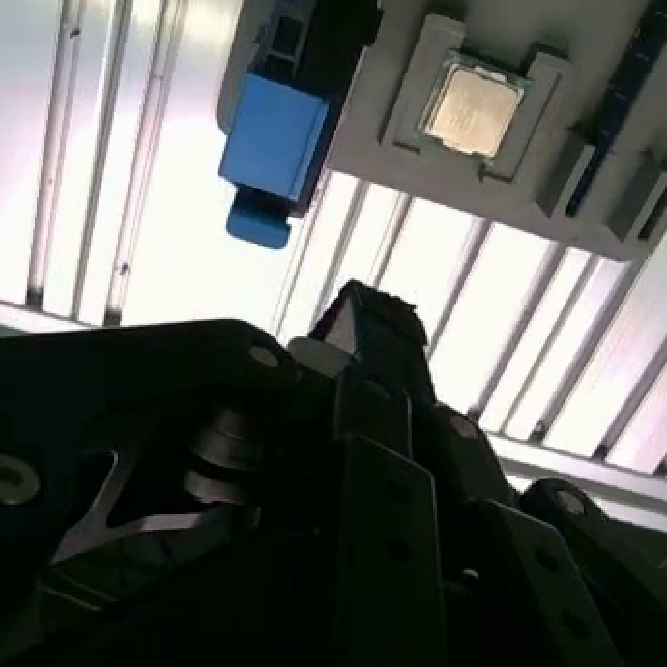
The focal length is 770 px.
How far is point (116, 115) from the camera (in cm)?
34.0
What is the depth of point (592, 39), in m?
0.313
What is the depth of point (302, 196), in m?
0.195
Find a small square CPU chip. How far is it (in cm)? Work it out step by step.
Position in the image: (472, 107)
Endpoints: (455, 150), (488, 68)
Size in the image = sqrt((488 - 455)**2 + (150 - 68)**2) = 88 px
Actual size ~ 3.5 cm
Distance = focal length * actual size / size in the image = 770 * 3.5 / 88 = 30.6 cm
